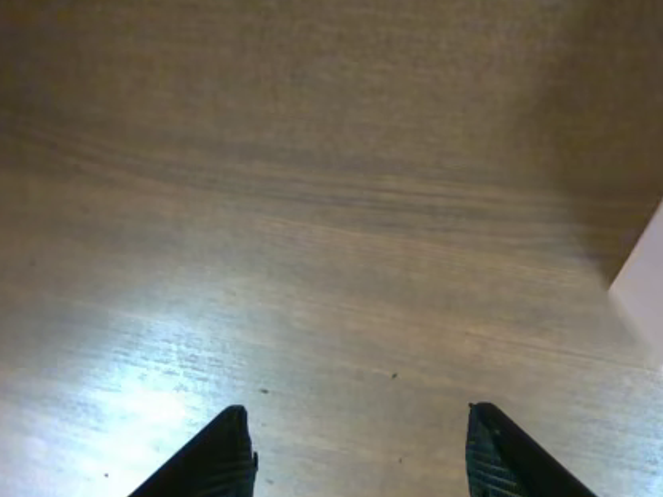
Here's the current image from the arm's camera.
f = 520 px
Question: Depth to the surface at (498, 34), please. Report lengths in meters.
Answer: 0.284 m.

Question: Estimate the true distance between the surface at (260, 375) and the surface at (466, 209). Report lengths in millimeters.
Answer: 192 mm.

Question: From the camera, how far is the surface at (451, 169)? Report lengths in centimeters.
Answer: 30.9 cm.

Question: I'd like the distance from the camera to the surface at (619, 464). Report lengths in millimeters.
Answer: 319 mm.

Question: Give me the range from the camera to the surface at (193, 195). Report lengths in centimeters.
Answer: 36.6 cm.

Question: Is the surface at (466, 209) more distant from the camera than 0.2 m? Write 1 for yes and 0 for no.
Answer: 1

